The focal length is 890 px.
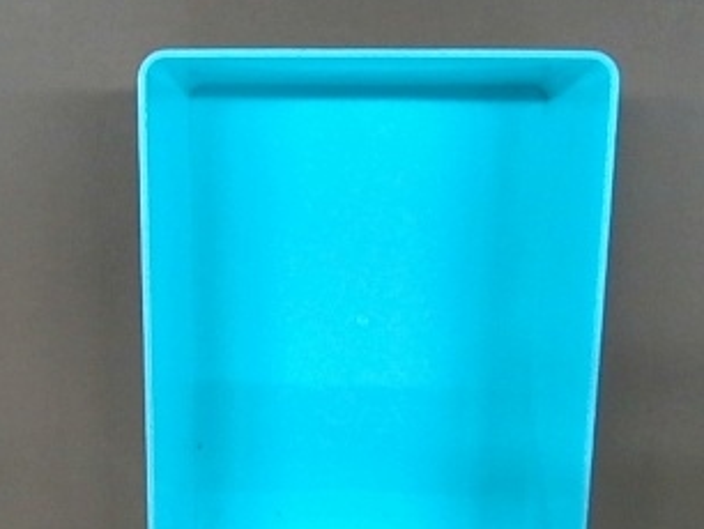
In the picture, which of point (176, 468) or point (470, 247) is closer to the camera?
point (176, 468)

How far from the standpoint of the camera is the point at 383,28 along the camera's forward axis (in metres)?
0.546

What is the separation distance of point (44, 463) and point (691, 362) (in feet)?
1.399

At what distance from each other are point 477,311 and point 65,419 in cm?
27.8

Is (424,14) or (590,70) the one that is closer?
(590,70)

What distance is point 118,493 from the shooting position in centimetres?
58.2

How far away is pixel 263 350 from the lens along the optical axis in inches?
22.39

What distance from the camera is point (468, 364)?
57.3cm

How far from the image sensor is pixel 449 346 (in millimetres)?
572

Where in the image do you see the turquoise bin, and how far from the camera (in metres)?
[376, 339], 0.570 metres

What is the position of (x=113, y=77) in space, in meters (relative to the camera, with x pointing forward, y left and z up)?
(0.545, 0.148, 0.116)

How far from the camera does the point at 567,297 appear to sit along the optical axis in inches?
20.57

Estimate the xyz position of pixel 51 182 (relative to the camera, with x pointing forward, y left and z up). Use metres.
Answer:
(0.553, 0.191, 0.052)

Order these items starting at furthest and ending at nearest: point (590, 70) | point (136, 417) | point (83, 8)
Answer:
point (136, 417)
point (83, 8)
point (590, 70)

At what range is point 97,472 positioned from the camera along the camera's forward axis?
580mm

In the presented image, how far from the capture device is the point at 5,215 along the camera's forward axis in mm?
555

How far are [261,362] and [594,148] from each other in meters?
0.240

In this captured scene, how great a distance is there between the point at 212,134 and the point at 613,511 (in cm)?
35.6
